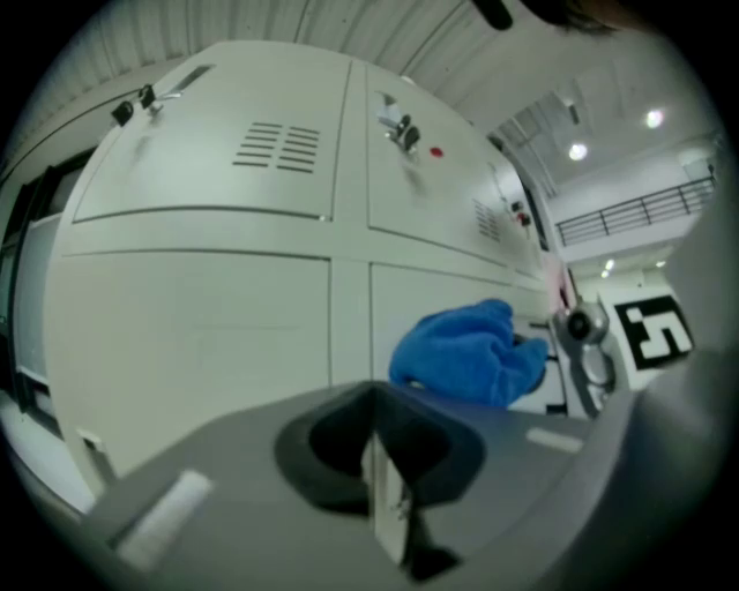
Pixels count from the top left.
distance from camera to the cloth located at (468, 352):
0.068 m
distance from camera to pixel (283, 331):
0.101 m
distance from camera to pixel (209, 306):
0.083 m
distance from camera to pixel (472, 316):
0.080 m
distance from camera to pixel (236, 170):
0.095 m
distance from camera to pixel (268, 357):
0.095 m
